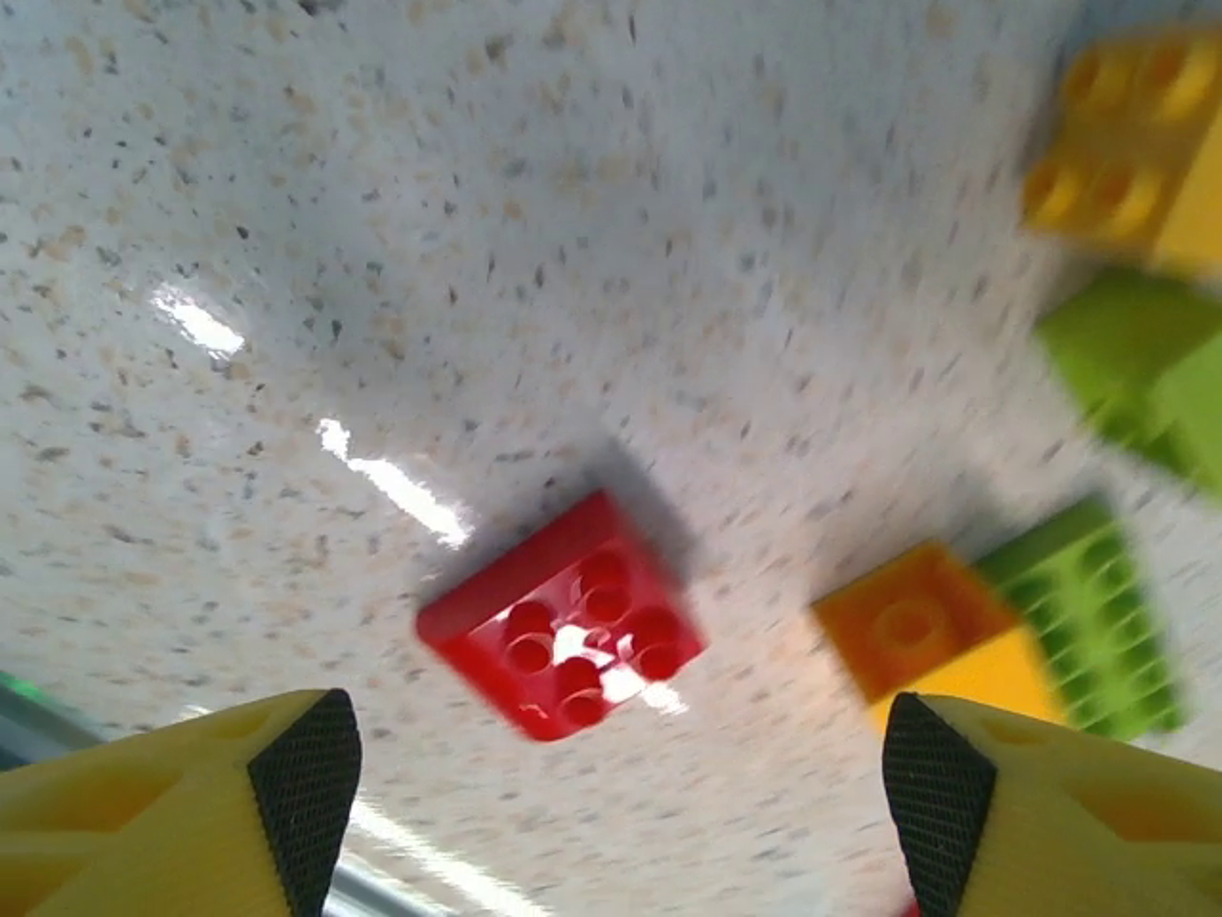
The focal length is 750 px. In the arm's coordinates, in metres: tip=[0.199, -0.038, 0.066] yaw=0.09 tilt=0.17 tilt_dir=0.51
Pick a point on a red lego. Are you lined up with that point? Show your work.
Red lego: pixel (562, 629)
Going straight down, the gripper lands at: (586, 561)
Offset right in the image ≈ -0.005 m
Offset up in the image ≈ -0.013 m
Image right, in the arm's axes = (cos(yaw), sin(yaw)) = (cos(0.09), sin(0.09)) = (0.996, 0.090)
Image up, in the arm's axes = (-sin(yaw), cos(yaw)) = (-0.090, 0.996)
Move = offset right × image right + offset up × image up = -0.005 × (0.996, 0.090) + (-0.013) × (-0.090, 0.996) = (-0.004, -0.013) m
Goal = tip + move = (0.199, -0.038) + (-0.004, -0.013) = (0.195, -0.051) m
Distance to move = √((-0.004)² + (-0.013)²) = 0.014 m
Lined up (within 0.02 m)? 0.014 < 0.02, so yes
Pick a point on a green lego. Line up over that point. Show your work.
Green lego: pixel (1066, 574)
Going straight down, the gripper lands at: (586, 561)
Offset right in the image ≈ 0.101 m
Offset up in the image ≈ -0.016 m
Image right, in the arm's axes = (cos(yaw), sin(yaw)) = (cos(0.09), sin(0.09)) = (0.996, 0.090)
Image up, in the arm's axes = (-sin(yaw), cos(yaw)) = (-0.090, 0.996)
Move = offset right × image right + offset up × image up = 0.101 × (0.996, 0.090) + (-0.016) × (-0.090, 0.996) = (0.102, -0.007) m
Goal = tip + move = (0.199, -0.038) + (0.102, -0.007) = (0.301, -0.045) m
Distance to move = √(0.102² + (-0.007)²) = 0.102 m
Lined up already (within 0.02 m)? 0.102 ≥ 0.02, so no
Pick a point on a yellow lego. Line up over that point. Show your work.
Yellow lego: pixel (1127, 182)
Going straight down, the gripper lands at: (586, 561)
Offset right in the image ≈ 0.080 m
Offset up in the image ≈ 0.062 m
Image right, in the arm's axes = (cos(yaw), sin(yaw)) = (cos(0.09), sin(0.09)) = (0.996, 0.090)
Image up, in the arm's axes = (-sin(yaw), cos(yaw)) = (-0.090, 0.996)
Move = offset right × image right + offset up × image up = 0.080 × (0.996, 0.090) + 0.062 × (-0.090, 0.996) = (0.074, 0.069) m
Goal = tip + move = (0.199, -0.038) + (0.074, 0.069) = (0.273, 0.031) m
Distance to move = √(0.074² + 0.069²) = 0.101 m
Lined up already (within 0.02 m)? 0.101 ≥ 0.02, so no
